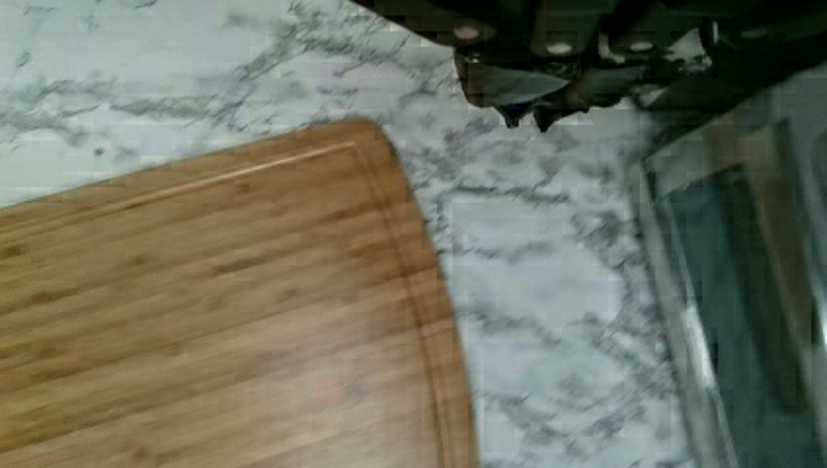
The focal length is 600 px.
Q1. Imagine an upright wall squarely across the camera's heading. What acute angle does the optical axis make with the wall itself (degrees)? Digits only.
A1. 9

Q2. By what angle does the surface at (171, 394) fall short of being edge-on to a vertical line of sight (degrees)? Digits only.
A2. 89

